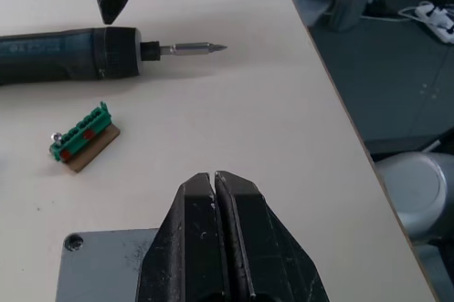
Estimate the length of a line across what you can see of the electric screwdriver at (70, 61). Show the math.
True span ≈ 3.4 cm
Edge pixels: (68, 31), (72, 79)
Span in the image = √((72 − 68)² + (79 − 31)²) = 48 px
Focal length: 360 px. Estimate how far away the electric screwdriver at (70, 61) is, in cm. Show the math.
Distance from the camera = focal length × true span ÷ span in the image = 360 × 3.4 ÷ 48 = 25.5 cm
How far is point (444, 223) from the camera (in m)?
0.328
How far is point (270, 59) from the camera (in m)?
0.290
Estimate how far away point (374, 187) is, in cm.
21.7
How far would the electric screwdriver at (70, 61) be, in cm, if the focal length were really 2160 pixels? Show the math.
Distance from the camera = focal length × true span ÷ span in the image = 2160 × 3.4 ÷ 48 = 153.0 cm
